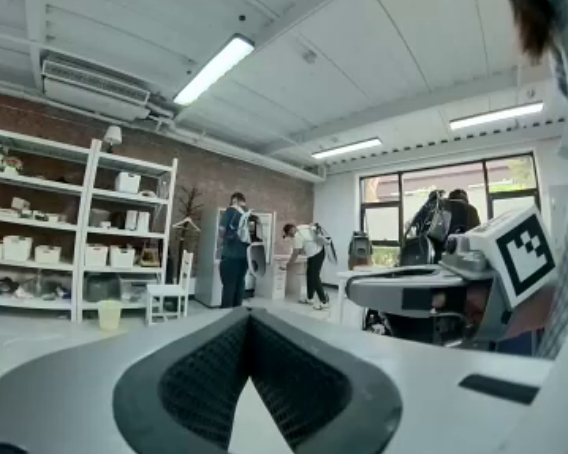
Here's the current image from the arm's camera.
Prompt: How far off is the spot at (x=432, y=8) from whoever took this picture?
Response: around 1.32 m

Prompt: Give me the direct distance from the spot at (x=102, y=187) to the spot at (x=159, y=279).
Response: around 1.41 m

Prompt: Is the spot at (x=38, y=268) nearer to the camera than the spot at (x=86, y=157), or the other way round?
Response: the spot at (x=38, y=268)

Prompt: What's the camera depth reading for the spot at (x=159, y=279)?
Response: around 2.65 m

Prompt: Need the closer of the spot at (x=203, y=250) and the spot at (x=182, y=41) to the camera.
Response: the spot at (x=182, y=41)

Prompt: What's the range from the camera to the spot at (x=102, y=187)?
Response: around 2.50 m

